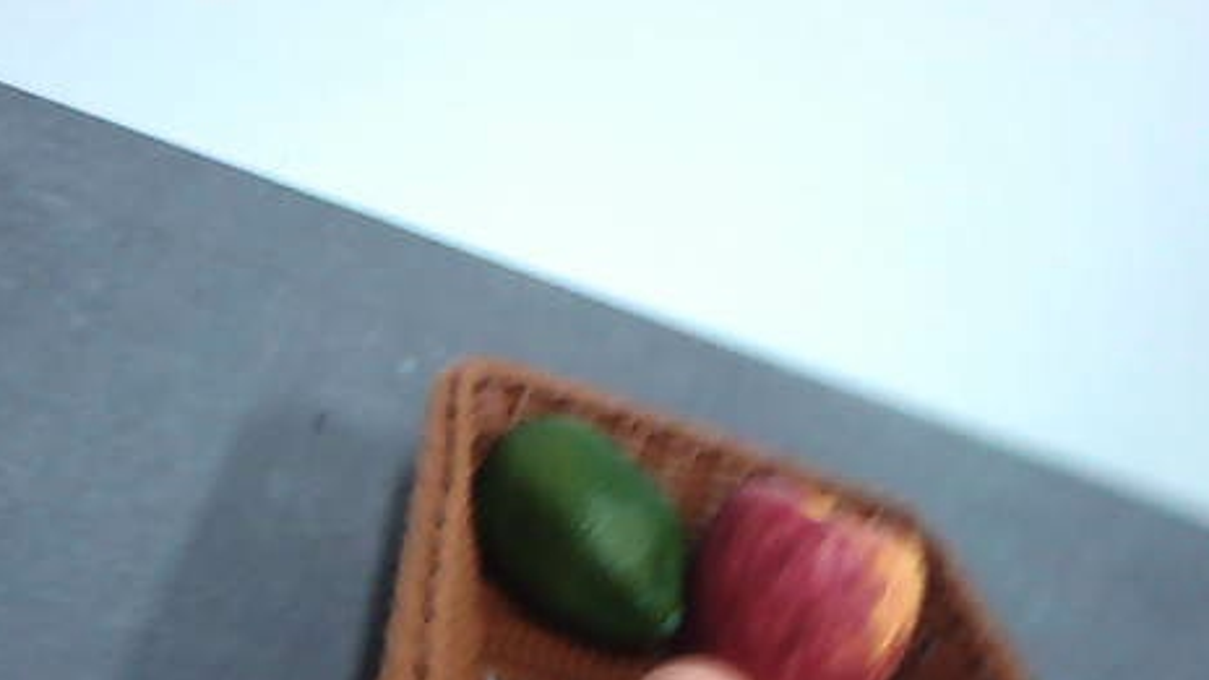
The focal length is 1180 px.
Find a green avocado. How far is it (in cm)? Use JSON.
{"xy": [577, 527], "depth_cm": 36.6}
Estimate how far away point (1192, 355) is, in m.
0.76
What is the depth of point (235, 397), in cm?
46.7
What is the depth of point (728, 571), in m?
0.36
